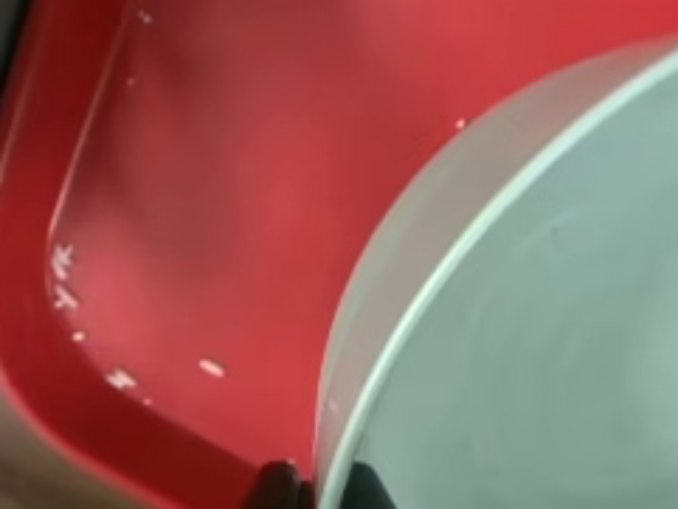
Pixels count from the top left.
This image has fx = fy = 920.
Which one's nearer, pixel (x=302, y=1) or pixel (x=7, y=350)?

Pixel (x=302, y=1)

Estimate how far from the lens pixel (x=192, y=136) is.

20.8 cm

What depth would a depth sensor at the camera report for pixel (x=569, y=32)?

18.2 cm

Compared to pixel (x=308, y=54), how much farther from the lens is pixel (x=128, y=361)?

3.4 cm

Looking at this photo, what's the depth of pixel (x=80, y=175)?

21.7 cm

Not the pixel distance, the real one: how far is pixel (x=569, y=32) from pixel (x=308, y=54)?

5.5 cm

